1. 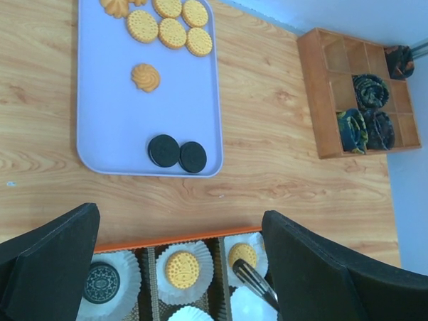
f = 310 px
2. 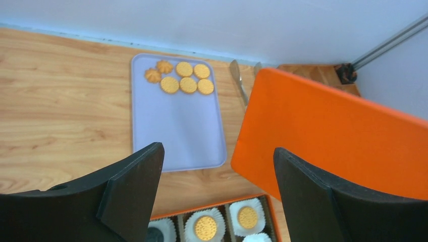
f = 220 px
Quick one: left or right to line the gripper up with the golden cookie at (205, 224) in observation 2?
left
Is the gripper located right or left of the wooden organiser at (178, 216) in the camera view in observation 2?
right
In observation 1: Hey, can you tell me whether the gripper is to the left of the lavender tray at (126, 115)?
No
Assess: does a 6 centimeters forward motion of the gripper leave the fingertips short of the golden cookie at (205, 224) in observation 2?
No
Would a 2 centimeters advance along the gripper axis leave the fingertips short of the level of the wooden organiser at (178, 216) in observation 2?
Yes
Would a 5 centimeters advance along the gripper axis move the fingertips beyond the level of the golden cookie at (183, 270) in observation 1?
No
